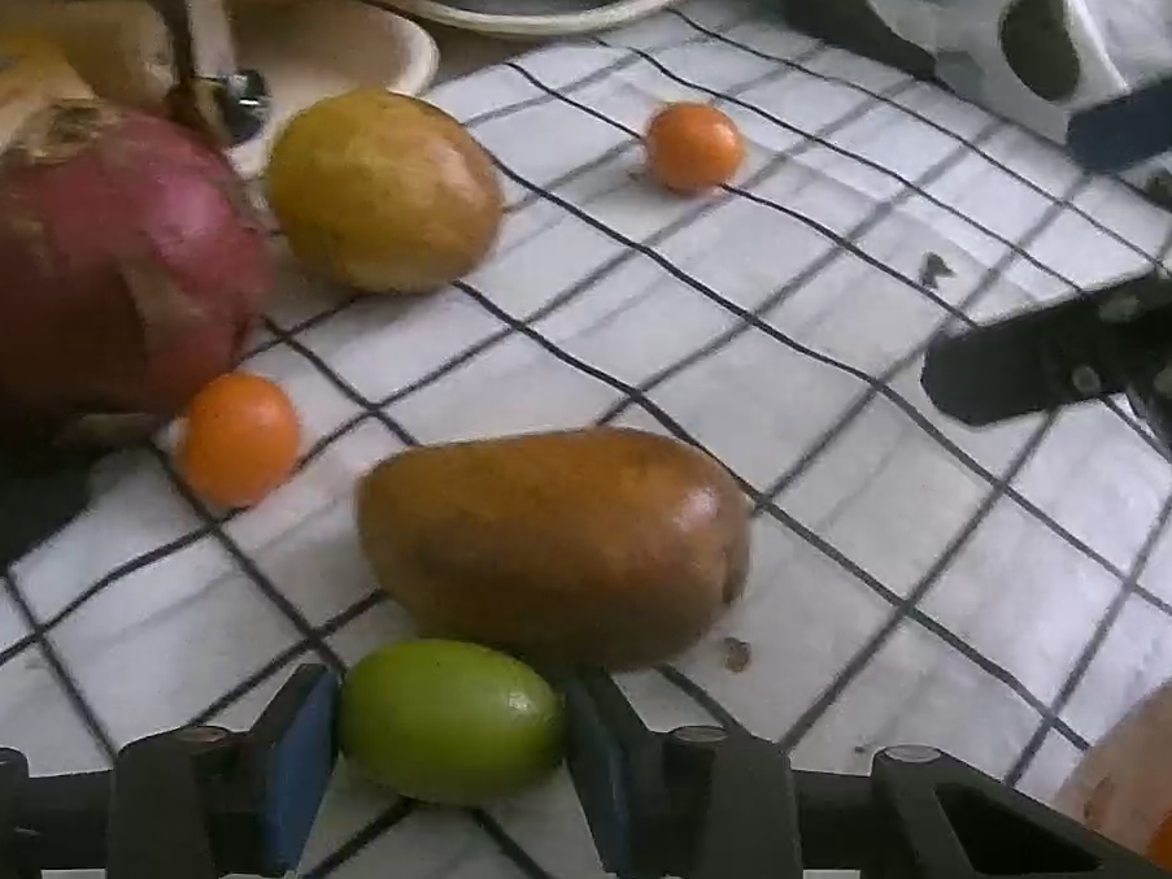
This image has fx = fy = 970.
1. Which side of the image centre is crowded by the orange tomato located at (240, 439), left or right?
Left
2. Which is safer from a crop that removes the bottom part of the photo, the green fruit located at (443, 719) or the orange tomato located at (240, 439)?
The orange tomato
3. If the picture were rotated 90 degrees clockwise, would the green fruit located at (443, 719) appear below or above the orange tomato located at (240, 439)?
Below
